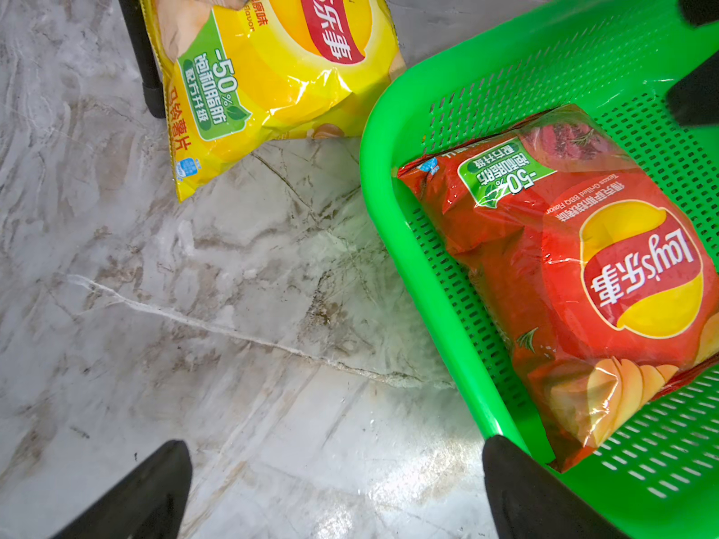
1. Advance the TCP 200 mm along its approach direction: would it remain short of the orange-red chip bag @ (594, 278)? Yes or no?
no
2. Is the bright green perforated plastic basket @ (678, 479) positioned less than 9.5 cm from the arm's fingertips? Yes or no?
no
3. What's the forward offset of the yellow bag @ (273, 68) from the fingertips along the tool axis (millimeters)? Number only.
163
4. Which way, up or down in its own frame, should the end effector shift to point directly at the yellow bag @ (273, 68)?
up
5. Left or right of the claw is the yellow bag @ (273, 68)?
left
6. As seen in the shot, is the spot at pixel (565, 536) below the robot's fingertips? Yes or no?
yes
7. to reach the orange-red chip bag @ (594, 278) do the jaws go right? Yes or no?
yes
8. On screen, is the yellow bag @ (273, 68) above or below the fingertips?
above
